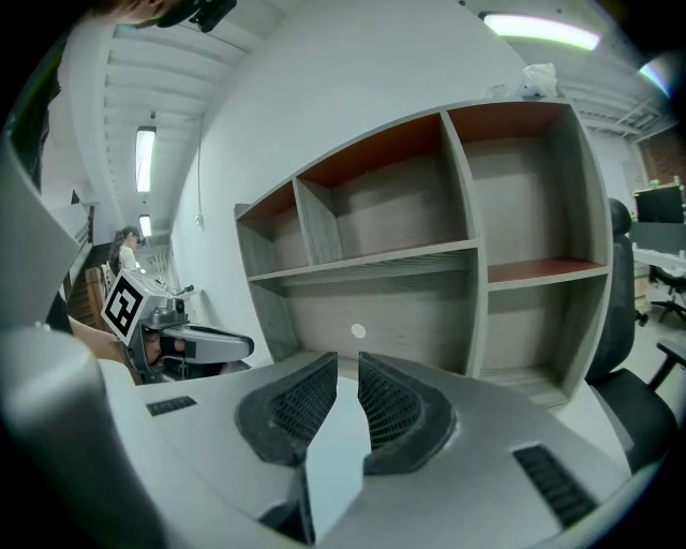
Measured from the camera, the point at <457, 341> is 34.1 centimetres away.
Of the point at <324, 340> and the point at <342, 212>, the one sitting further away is the point at <324, 340>.
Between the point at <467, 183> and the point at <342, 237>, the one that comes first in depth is the point at <467, 183>.
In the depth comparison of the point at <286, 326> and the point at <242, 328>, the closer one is the point at <286, 326>.
